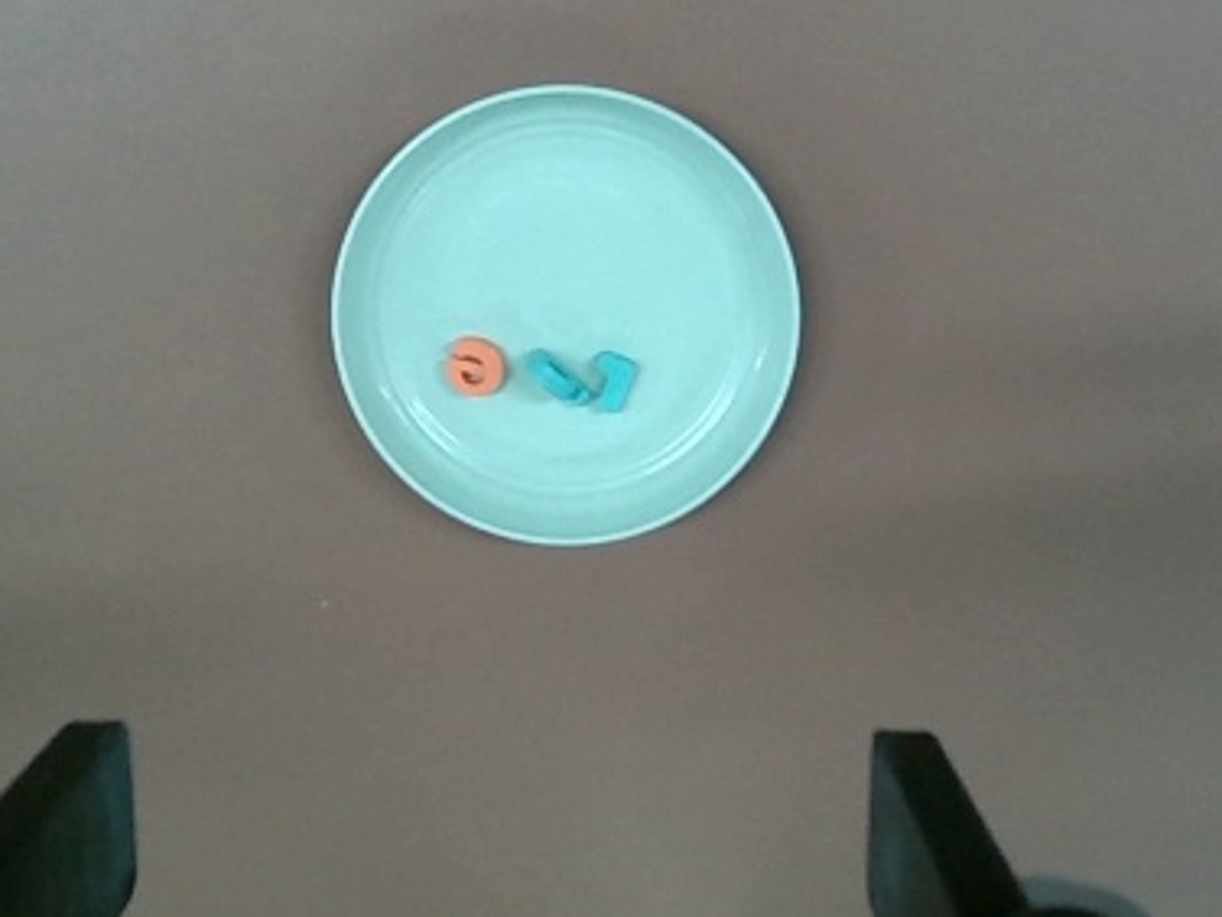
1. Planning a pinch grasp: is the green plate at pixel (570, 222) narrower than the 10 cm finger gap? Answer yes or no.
no
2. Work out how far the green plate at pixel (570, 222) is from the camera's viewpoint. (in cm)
54.6 cm
